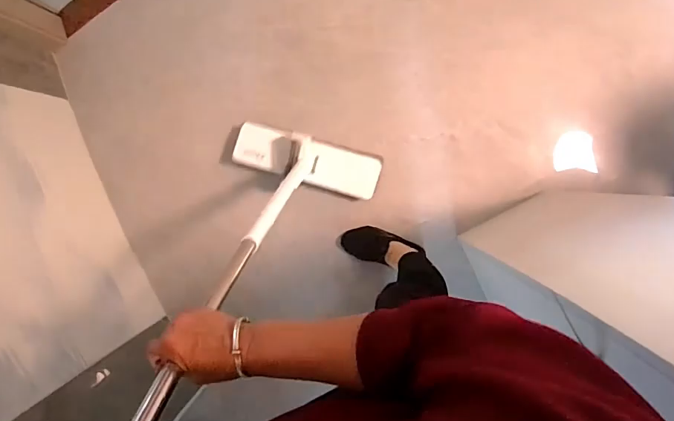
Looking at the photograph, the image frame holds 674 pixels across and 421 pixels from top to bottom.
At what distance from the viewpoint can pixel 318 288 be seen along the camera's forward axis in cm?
132.8

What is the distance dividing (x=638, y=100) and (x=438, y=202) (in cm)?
77.8

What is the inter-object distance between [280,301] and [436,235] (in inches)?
19.57

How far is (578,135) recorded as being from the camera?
1233mm

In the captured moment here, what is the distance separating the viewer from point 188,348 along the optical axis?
0.41 metres

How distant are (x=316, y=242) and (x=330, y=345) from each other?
921 millimetres

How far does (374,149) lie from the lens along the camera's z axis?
1.26 meters

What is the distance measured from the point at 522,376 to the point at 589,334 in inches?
12.84

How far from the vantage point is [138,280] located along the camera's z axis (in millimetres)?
1249

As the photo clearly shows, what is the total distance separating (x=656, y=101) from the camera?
121.4 centimetres

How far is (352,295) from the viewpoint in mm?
1344

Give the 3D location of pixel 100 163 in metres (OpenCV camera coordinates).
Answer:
(-0.762, -0.164, 1.342)

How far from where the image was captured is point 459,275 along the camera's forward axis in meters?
1.28

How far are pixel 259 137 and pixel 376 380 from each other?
3.370 ft

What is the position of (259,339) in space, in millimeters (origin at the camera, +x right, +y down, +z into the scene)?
(-74, 120, 416)

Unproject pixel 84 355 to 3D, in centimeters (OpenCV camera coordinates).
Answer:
(-56.3, 30.6, 86.6)

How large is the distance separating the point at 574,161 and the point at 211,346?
3.929 feet

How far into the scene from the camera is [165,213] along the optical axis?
1.33 metres
